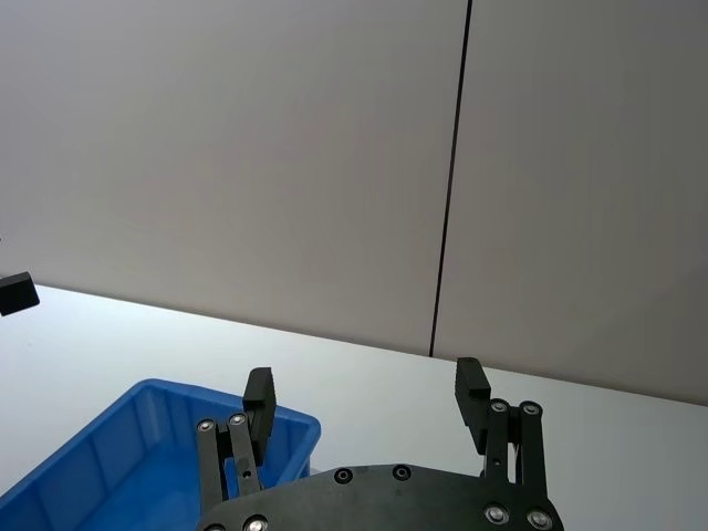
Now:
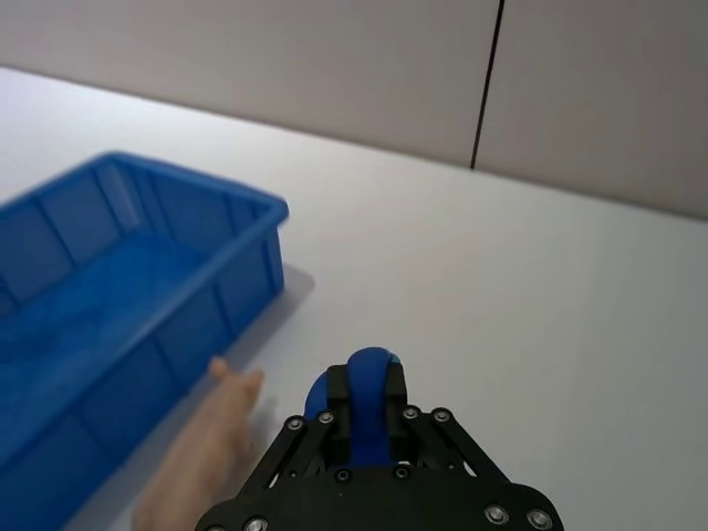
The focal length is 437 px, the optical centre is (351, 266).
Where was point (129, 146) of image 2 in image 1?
[125, 353]
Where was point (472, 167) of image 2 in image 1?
[431, 355]
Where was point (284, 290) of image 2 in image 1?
hidden
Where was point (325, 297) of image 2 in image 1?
hidden
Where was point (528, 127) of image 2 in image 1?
[472, 324]
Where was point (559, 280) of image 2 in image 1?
hidden
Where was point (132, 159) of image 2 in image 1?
[168, 386]
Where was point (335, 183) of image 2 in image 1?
[325, 378]
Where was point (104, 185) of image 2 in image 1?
[139, 410]
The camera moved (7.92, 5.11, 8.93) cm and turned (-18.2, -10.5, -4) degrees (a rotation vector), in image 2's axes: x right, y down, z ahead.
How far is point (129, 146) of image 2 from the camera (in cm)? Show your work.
In image 1: (125, 353)
Lens distortion: small
Corrected for the turn = (125, 353) rotated by (18.2, 10.5, 4) degrees = (220, 199)
Disparity in x = 220 - 129 = 91 px
Pixels from centre = 220 - 351 = -131 px
Depth = (focal length · move right - pixels from centre · move ahead) / disparity = (437 · 7.92 - (-131) · 8.93) / 91 = (3461.04 - (-1169.83)) / 91 = 4630.87 / 91 = 50.9 cm
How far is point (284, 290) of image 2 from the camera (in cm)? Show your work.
In image 1: hidden, so can't triangulate
Depth by eye ≈ 33.0 cm
